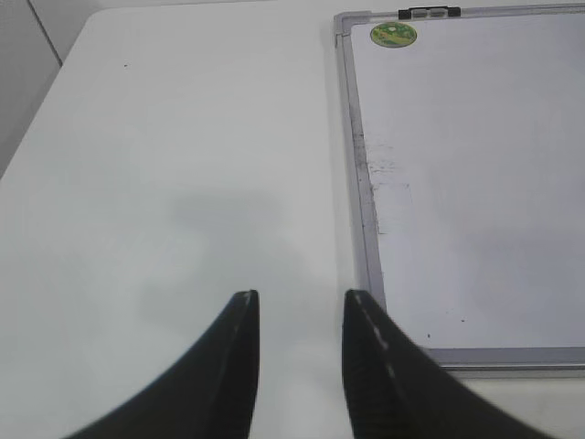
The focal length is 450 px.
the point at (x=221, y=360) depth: 0.082 m.
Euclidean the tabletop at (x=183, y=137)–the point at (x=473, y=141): 0.291 m.
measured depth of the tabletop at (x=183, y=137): 0.469 m.
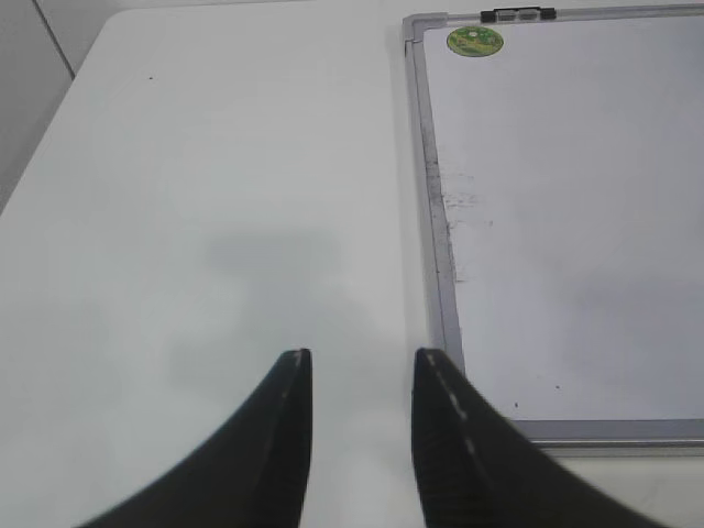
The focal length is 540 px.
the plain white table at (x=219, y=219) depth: 0.428 m.
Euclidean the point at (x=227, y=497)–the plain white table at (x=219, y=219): 0.377 m.
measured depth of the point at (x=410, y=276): 0.381 m.
